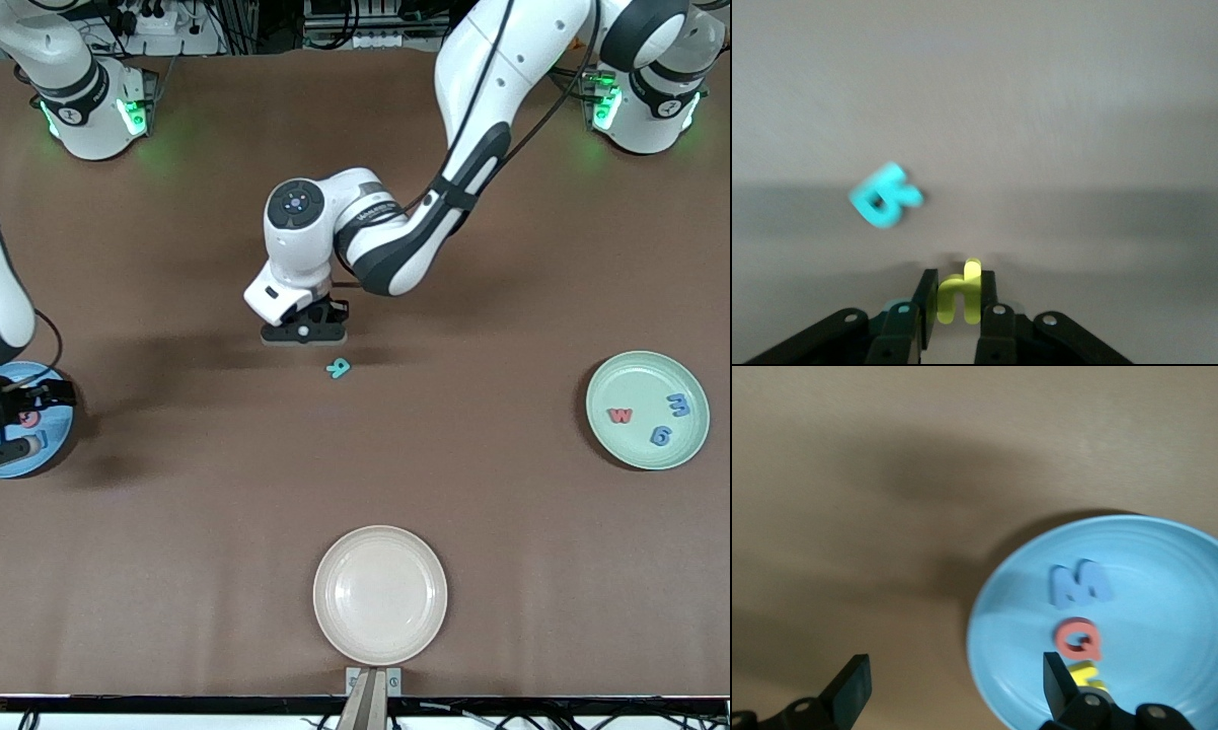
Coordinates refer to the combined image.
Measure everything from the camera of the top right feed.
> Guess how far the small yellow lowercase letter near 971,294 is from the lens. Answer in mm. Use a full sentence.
The small yellow lowercase letter near 971,294 is at a depth of 156mm.
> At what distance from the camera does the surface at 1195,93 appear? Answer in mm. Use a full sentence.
The distance from the camera to the surface at 1195,93 is 182mm.
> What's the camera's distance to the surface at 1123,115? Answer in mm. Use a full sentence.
The range from the camera to the surface at 1123,115 is 180mm.
